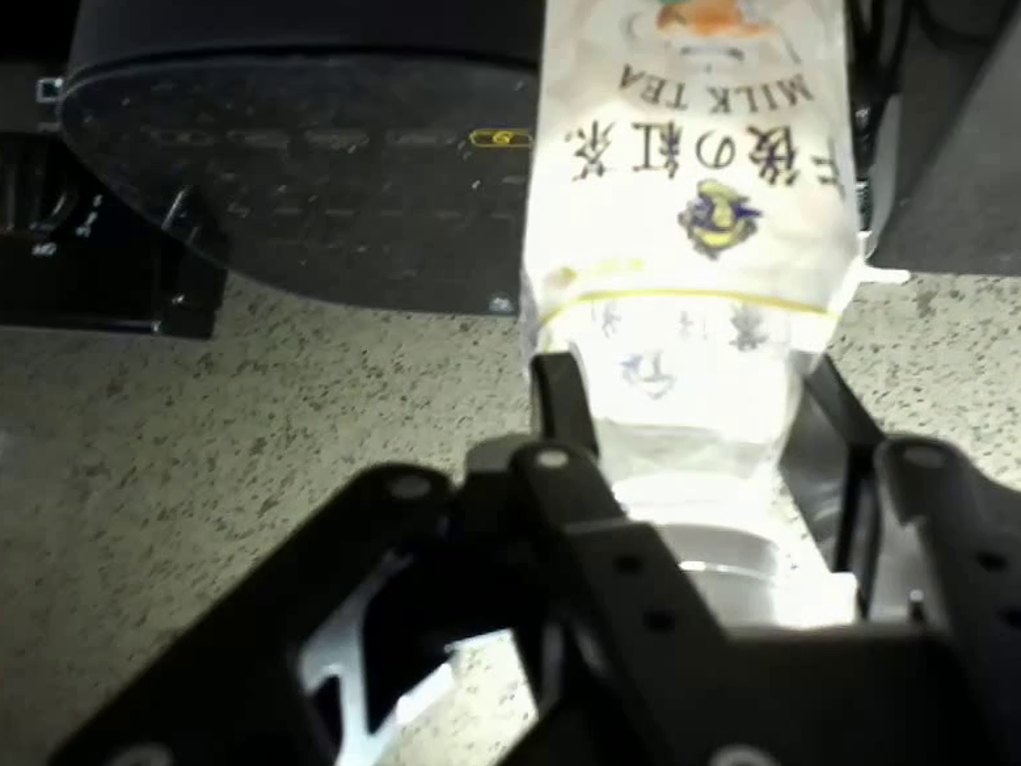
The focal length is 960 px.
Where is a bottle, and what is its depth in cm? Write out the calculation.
Position in the image: (691, 221)
Edge pixels: (526, 232), (857, 239)
Apparent size = √((857 − 526)² + (239 − 232)²) = 331 px
Physical size ≈ 5.8 cm
Distance from the camera = focal length × physical size ÷ apparent size = 960 × 5.8 ÷ 331 = 16.8 cm
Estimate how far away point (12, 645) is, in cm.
58.8
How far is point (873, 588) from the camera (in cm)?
13.1
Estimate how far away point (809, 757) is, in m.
0.07
